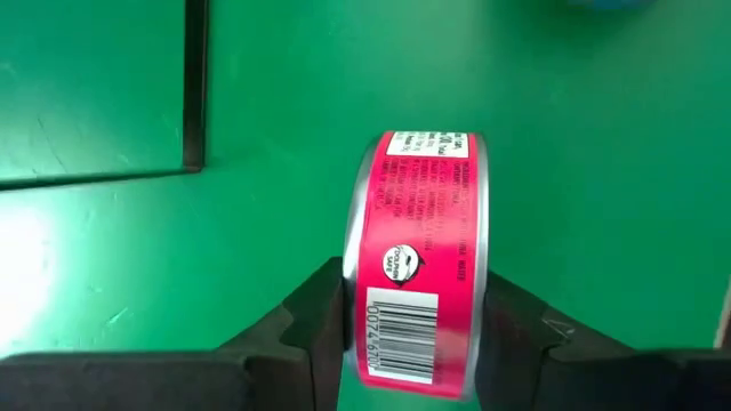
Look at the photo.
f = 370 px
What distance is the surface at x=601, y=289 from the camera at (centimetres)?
16.2

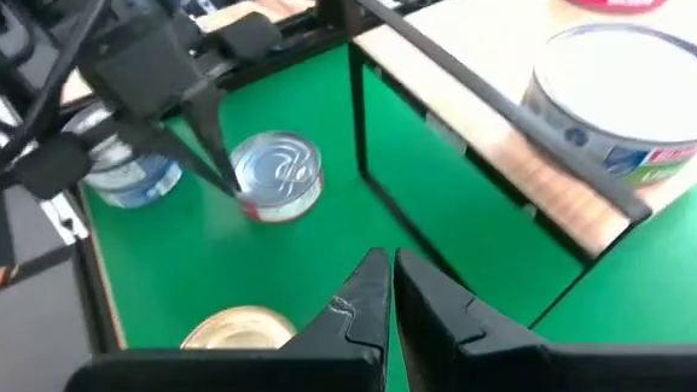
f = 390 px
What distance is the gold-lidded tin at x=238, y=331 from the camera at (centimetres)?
25.7

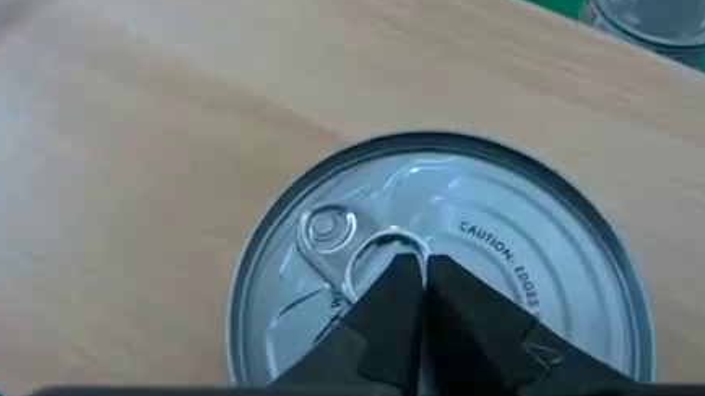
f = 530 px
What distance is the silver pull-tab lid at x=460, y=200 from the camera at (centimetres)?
12.6

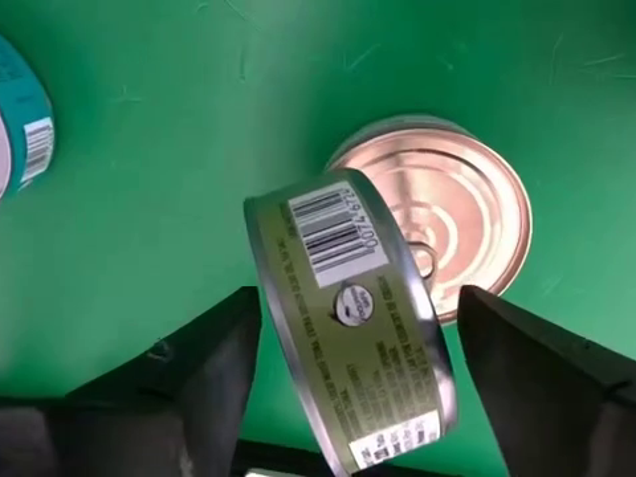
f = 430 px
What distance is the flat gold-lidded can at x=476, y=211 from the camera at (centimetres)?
15.9

